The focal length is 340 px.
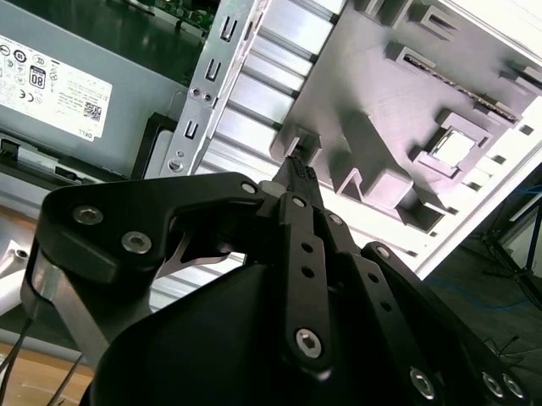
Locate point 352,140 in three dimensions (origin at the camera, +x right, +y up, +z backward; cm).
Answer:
(8.3, 6.1, -33.6)

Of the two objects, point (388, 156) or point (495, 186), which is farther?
point (495, 186)

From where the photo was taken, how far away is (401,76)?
333 millimetres

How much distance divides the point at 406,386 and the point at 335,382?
0.013 m

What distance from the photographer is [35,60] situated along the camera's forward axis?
7.57 inches

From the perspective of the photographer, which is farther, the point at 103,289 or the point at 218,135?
the point at 218,135

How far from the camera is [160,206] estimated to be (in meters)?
0.089

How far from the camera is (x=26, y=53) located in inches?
7.50

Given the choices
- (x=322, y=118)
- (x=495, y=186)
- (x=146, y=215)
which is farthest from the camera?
(x=495, y=186)

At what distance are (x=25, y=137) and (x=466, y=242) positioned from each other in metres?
1.631

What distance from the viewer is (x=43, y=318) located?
0.274ft

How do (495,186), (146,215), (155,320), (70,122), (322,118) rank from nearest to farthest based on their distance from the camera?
(155,320) < (146,215) < (70,122) < (322,118) < (495,186)

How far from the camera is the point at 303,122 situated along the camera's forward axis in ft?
1.194

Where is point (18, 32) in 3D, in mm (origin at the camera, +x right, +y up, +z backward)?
(-141, 94, -185)

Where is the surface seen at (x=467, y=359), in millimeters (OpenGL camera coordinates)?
(49, -39, -82)

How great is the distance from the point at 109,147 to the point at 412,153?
12.06 inches

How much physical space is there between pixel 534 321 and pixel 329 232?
225.1cm

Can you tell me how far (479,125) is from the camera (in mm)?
352

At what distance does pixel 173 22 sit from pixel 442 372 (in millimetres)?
339

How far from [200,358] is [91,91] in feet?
0.638

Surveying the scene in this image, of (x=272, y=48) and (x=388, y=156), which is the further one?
(x=272, y=48)

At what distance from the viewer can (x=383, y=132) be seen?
36.5 centimetres

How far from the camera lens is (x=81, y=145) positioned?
219 mm
